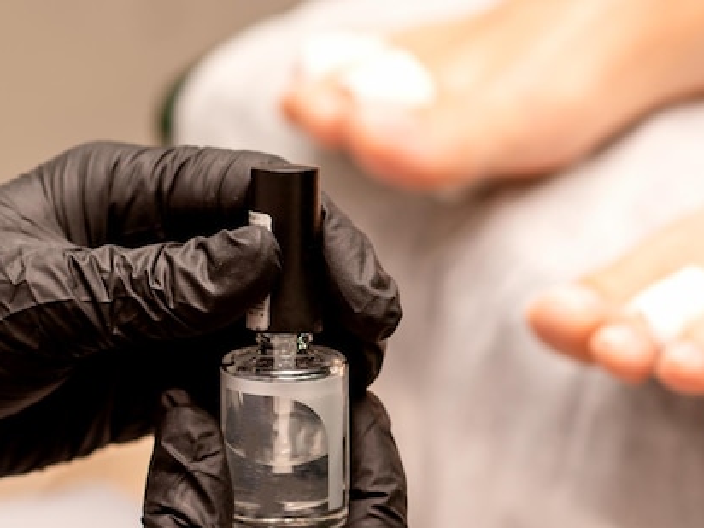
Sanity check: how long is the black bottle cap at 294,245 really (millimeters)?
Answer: About 33mm
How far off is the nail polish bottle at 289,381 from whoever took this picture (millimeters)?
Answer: About 353mm
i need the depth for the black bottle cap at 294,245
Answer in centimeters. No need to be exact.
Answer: About 36cm
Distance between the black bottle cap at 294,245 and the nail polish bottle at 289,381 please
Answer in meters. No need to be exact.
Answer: About 0.03m
